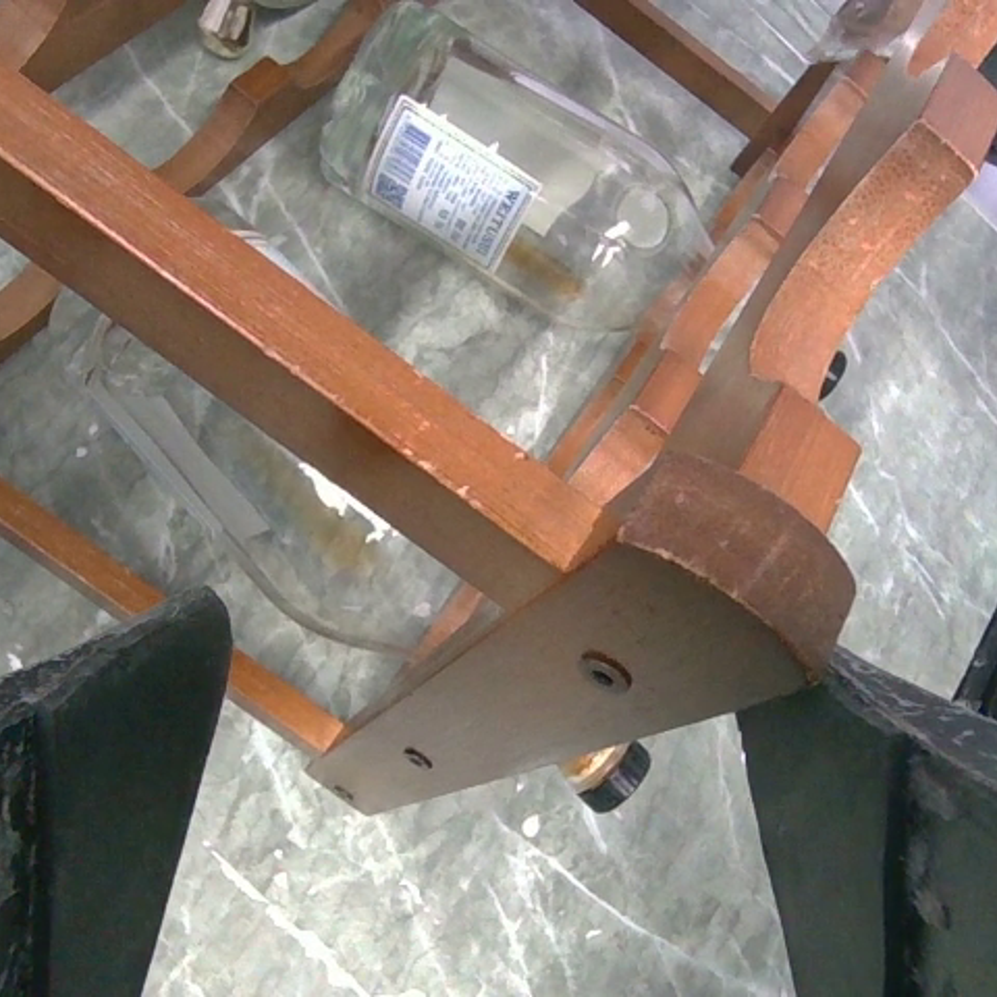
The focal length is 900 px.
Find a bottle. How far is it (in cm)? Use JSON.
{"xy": [457, 144], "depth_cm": 37.0}
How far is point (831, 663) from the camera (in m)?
0.108
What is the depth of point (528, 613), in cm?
12.8
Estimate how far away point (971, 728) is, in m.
0.091
